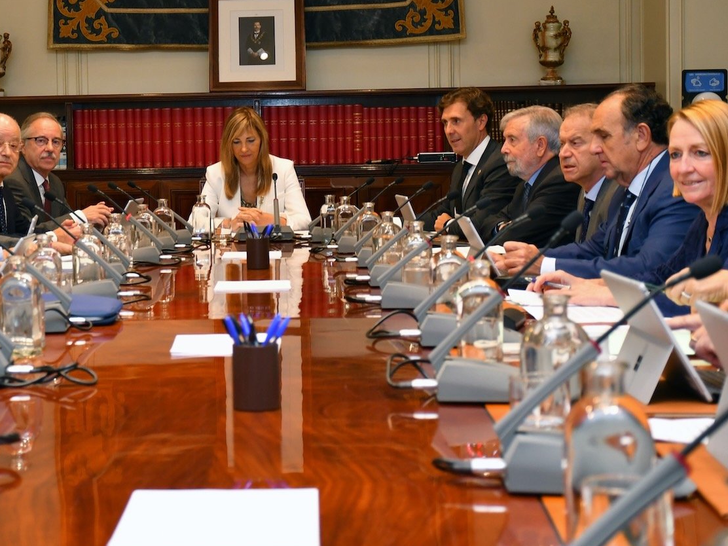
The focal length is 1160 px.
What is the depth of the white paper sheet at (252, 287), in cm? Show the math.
Edges: (213, 287), (291, 286)
Actual size ≈ 22.7 cm
Size in the image = √((291 − 213)² + (287 − 286)²) = 78 px
Depth = focal length × actual size / size in the image = 1160 × 22.7 / 78 = 337.6 cm
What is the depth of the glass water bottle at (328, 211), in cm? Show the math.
Edges: (332, 194), (326, 229)
Actual size ≈ 16.5 cm
Size in the image = √((332 − 326)² + (229 − 194)²) = 36 px
Depth = focal length × actual size / size in the image = 1160 × 16.5 / 36 = 531.7 cm
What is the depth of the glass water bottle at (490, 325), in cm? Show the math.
Edges: (477, 259), (482, 359)
Actual size ≈ 17.8 cm
Size in the image = √((482 − 477)² + (359 − 259)²) = 100 px
Depth = focal length × actual size / size in the image = 1160 × 17.8 / 100 = 206.5 cm
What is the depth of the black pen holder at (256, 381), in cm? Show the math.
Edges: (256, 345), (256, 411)
Actual size ≈ 10.1 cm
Size in the image = 411 − 345 = 66 px
Depth = focal length × actual size / size in the image = 1160 × 10.1 / 66 = 177.5 cm
